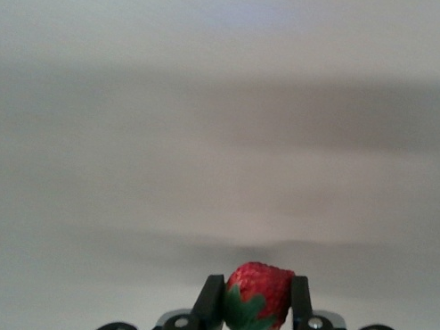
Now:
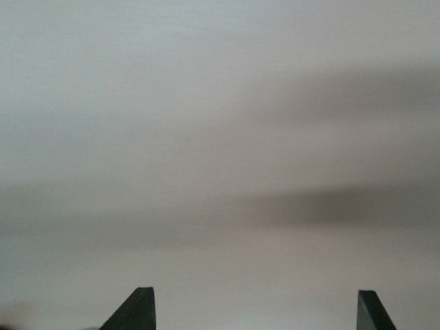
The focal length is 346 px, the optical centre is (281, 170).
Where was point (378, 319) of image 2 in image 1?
on the gripper
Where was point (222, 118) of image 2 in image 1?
out of view
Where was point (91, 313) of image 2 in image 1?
out of view
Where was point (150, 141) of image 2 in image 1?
out of view
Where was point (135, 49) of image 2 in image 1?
out of view
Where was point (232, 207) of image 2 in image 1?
out of view
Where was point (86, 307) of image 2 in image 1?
out of view
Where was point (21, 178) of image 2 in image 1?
out of view
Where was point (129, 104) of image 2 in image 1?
out of view
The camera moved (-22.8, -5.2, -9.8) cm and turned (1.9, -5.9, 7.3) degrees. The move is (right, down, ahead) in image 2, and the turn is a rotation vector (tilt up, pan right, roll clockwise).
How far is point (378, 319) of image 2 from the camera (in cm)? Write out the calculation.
In image 1: it moves with the camera, so can't triangulate
Depth ≈ 12.1 cm
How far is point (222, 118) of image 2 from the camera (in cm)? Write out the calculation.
In image 1: out of view, so can't triangulate
Depth ≈ 25.3 cm
